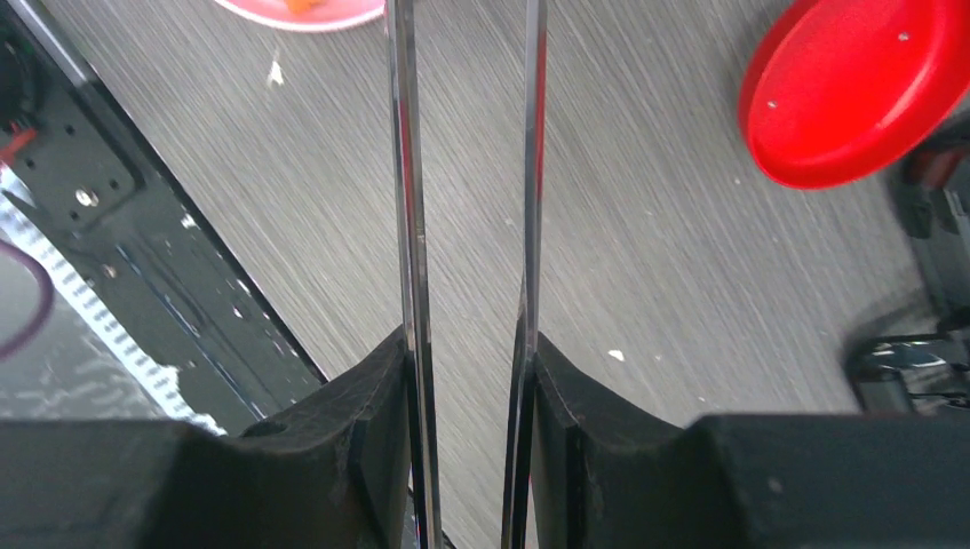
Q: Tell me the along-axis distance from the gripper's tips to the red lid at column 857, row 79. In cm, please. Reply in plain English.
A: For the fingertips to be even with the red lid at column 857, row 79, the arm must advance 16.6 cm.
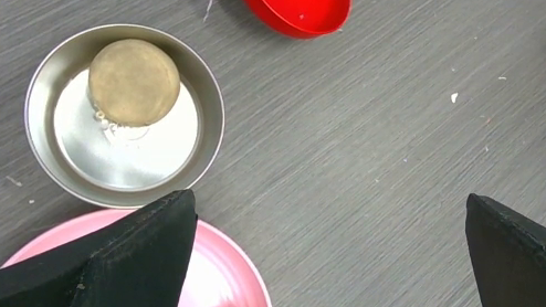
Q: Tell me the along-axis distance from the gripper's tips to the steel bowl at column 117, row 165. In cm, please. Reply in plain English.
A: For the fingertips to be even with the steel bowl at column 117, row 165, the arm must advance 12.5 cm.
